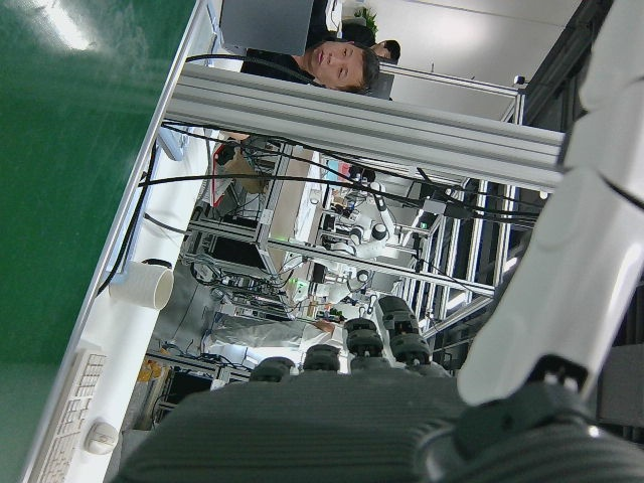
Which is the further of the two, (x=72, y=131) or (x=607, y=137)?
(x=72, y=131)

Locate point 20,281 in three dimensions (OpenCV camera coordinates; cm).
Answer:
(-16.1, 1.9, 24.7)

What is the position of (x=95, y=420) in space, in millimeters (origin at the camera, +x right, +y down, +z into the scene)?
(-466, 358, 950)

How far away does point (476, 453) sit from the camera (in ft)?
0.31

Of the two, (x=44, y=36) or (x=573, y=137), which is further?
(x=44, y=36)

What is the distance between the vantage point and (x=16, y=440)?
0.27 m

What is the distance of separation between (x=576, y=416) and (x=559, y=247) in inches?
1.34

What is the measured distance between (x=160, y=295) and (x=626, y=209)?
0.93 m

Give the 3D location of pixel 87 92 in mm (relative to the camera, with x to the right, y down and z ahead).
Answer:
(-136, -88, 267)

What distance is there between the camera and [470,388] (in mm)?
105

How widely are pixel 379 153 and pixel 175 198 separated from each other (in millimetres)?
731

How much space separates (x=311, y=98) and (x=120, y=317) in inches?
26.55

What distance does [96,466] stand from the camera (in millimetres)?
991

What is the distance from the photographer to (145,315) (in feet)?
3.54

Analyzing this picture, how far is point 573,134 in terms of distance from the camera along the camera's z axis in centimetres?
11.0

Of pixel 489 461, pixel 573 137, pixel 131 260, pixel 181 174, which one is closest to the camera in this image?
pixel 489 461

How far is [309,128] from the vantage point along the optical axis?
505 mm

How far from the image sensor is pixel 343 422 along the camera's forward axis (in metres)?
0.10

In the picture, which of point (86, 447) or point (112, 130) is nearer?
point (112, 130)

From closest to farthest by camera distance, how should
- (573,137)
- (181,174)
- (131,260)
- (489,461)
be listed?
(489,461) → (573,137) → (131,260) → (181,174)

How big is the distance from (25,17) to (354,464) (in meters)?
0.24

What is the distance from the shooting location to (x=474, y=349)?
11.0 cm

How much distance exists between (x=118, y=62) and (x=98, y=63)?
23 mm
